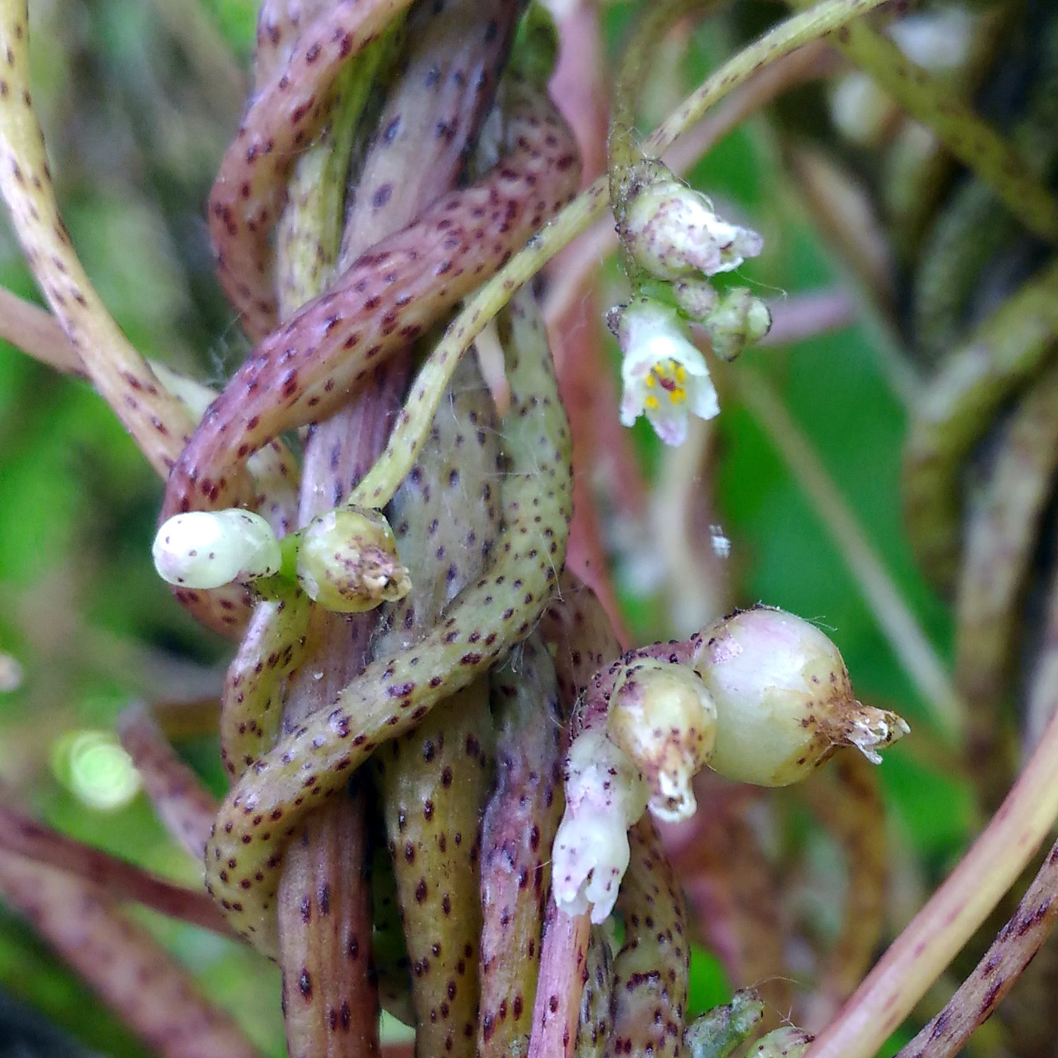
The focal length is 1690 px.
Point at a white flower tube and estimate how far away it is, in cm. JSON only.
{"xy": [661, 370], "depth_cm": 5.2}
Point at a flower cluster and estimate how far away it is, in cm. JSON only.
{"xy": [698, 724], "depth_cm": 4.5}
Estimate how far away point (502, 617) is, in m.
0.050
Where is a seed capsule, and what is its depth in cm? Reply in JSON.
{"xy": [782, 700], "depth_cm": 4.7}
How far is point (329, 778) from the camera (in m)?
0.049
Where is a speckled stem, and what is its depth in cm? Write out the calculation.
Pixel: (330, 474)
Endpoints: (330, 1052), (419, 7)
Apparent size = √((419 − 330)² + (1052 − 7)²) = 1049 px
Real size ≈ 3.3 cm
Depth = focal length × real size ÷ apparent size = 1690 × 3.3 ÷ 1049 = 5.3 cm
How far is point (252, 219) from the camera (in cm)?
5.5
